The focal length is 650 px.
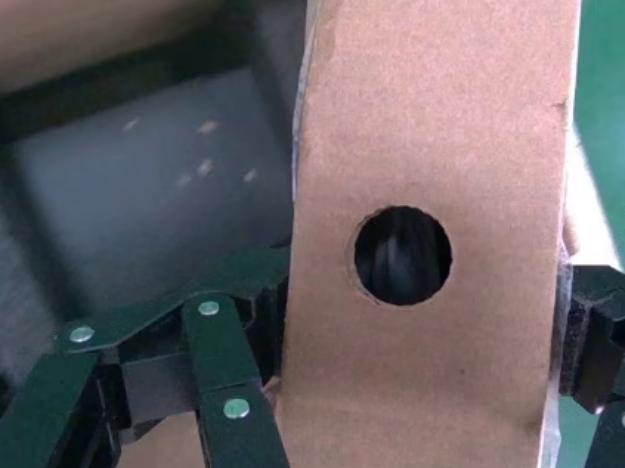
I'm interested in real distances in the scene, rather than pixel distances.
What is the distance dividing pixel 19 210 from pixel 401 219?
0.43m

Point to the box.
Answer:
(441, 115)

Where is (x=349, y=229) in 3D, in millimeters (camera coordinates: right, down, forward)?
(7, -1, 122)

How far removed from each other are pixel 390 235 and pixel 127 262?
46.7cm

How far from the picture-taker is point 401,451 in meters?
0.12

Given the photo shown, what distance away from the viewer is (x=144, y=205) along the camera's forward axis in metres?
0.55

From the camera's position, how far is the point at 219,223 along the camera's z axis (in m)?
0.57

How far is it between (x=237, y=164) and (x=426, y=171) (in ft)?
1.48

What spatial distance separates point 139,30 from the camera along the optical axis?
1.571ft

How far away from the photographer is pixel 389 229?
122mm

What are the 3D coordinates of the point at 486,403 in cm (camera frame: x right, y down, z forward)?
(3.3, 3.2, 12.0)

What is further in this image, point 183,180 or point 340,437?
point 183,180

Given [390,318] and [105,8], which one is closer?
[390,318]

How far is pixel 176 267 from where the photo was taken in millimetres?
567

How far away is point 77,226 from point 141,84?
12.9 centimetres

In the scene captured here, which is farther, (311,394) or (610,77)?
(610,77)

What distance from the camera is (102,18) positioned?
42.5 centimetres

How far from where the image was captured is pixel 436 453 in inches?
4.78
